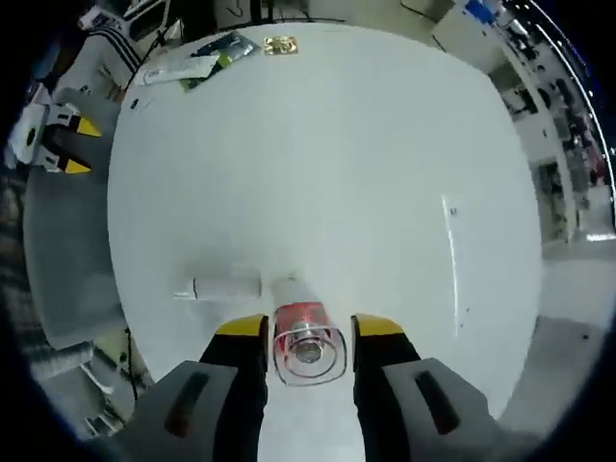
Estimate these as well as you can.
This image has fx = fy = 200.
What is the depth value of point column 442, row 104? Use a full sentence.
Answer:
Along the camera's viewing axis, point column 442, row 104 is 322 millimetres out.
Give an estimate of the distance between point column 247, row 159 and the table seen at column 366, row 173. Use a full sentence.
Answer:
A straight line from point column 247, row 159 to the table seen at column 366, row 173 would be 170 millimetres long.
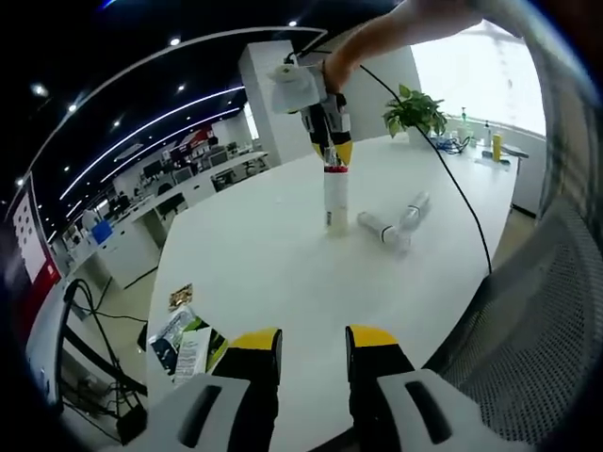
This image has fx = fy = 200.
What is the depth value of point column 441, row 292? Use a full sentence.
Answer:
Along the camera's viewing axis, point column 441, row 292 is 217 millimetres out.
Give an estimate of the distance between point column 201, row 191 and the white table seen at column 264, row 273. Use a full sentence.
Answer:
A straight line from point column 201, row 191 to the white table seen at column 264, row 273 would be 2237 millimetres long.
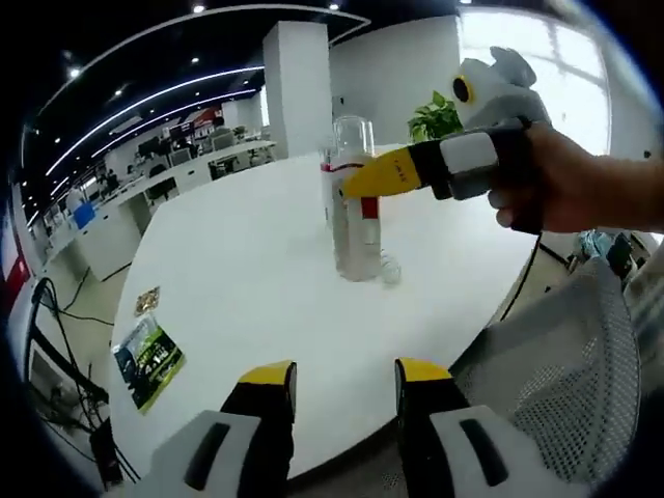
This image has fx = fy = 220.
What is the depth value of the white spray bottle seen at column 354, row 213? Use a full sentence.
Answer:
Along the camera's viewing axis, the white spray bottle seen at column 354, row 213 is 143 millimetres out.
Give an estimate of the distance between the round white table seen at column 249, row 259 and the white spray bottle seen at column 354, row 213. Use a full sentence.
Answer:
A straight line from the round white table seen at column 249, row 259 to the white spray bottle seen at column 354, row 213 would be 281 millimetres long.
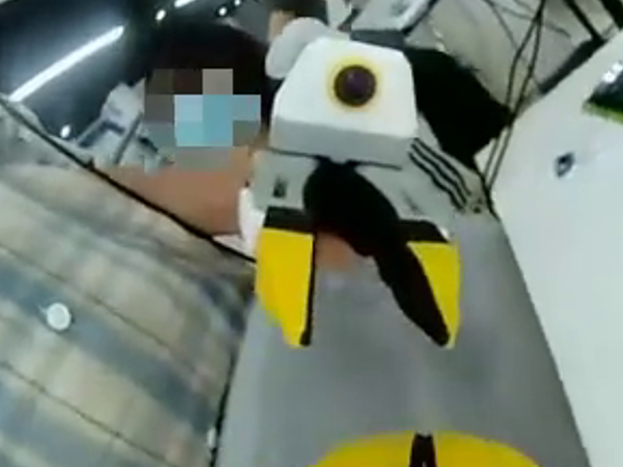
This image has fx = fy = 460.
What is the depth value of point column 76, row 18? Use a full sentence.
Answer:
Along the camera's viewing axis, point column 76, row 18 is 3397 millimetres out.
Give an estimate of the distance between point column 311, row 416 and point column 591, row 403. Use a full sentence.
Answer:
A straight line from point column 311, row 416 to point column 591, row 403 would be 167 millimetres long.
